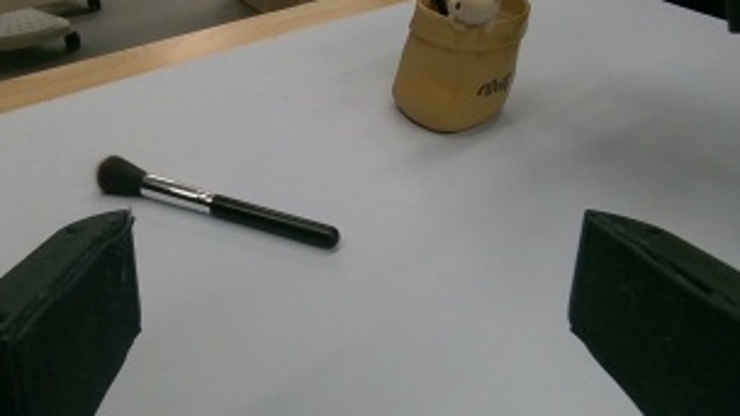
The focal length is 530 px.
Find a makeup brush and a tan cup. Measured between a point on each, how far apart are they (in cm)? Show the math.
Makeup brush: at (125, 181), depth ≈ 30.8 cm
Tan cup: at (456, 74), depth ≈ 33.8 cm
Offset in the image plane ≈ 21.4 cm
Depth offset = 33.8 − 30.8 = 3.0 cm
Total distance = √(offset in the image plane² + depth offset²) = √(21.4² + 3.0²) = 21.6 cm
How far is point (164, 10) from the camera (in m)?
2.043
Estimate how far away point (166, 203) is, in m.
0.312
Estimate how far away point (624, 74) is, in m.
0.433
